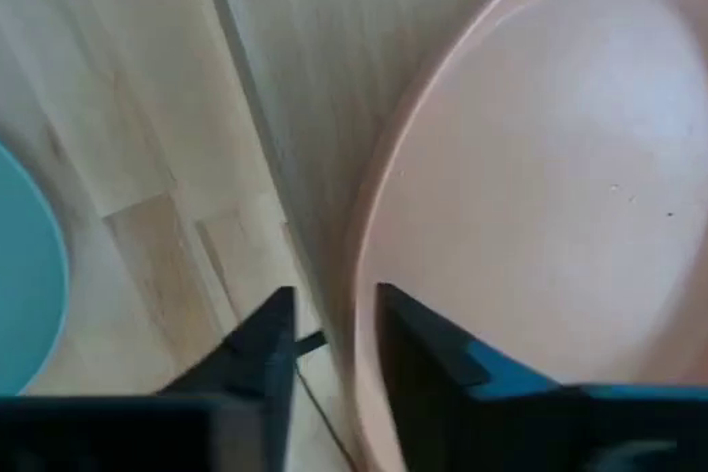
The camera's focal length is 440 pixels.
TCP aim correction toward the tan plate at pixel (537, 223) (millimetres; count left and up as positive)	(-65, +10)
